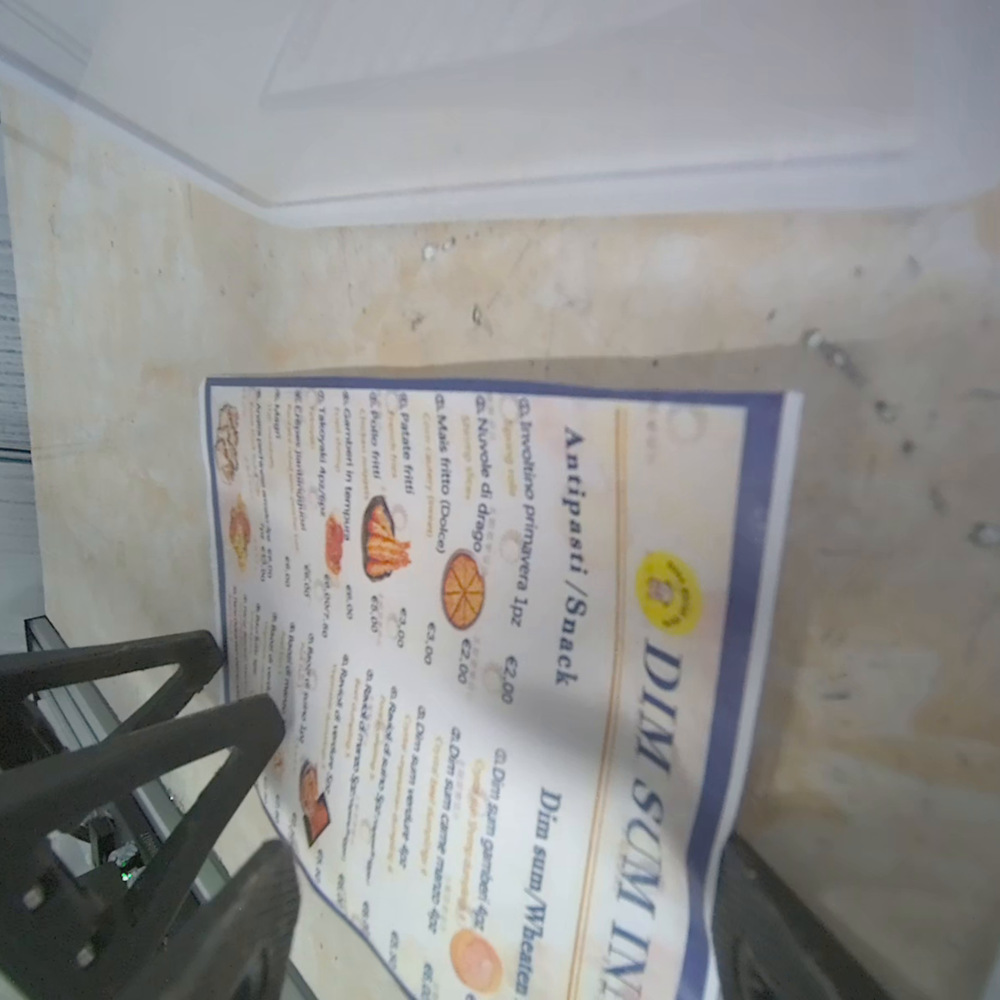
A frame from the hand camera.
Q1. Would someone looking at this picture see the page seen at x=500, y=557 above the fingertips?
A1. Yes.

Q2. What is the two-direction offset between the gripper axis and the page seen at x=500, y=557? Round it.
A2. Left by 0.00 meters, then up by 0.03 meters.

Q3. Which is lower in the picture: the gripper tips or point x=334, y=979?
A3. Point x=334, y=979.

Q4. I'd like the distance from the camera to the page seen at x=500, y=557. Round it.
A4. Roughly 0.12 meters.

